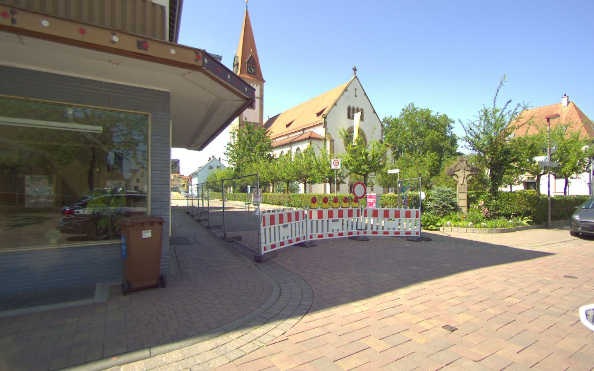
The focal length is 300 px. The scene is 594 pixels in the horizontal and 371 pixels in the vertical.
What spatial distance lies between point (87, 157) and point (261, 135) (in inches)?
1187

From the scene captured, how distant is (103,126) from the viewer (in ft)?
27.6

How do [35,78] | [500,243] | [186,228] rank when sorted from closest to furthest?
1. [35,78]
2. [500,243]
3. [186,228]

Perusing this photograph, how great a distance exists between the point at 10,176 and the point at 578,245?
16.1 meters

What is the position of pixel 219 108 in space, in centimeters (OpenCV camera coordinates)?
(-171, -163, 653)

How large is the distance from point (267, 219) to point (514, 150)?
11.9 m

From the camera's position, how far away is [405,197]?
14.4m

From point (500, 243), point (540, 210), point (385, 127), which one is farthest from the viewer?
point (385, 127)

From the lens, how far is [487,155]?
13540 millimetres

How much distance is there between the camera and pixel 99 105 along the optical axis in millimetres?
4821

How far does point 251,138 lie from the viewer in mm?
45002

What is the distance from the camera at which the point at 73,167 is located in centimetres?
1813

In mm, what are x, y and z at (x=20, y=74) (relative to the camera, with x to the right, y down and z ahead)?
(-3965, -1551, 4335)

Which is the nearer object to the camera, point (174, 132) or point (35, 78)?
point (35, 78)

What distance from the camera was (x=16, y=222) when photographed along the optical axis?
819 centimetres

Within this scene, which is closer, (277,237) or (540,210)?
(277,237)

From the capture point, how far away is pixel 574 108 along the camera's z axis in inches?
1641

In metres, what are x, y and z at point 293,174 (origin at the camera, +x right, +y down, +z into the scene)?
(-0.49, -1.04, 25.13)

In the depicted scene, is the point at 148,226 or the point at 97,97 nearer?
the point at 148,226

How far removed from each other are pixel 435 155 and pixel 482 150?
166 feet

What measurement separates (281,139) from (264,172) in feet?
62.0

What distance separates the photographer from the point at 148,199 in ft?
17.2

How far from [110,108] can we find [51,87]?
2.50ft
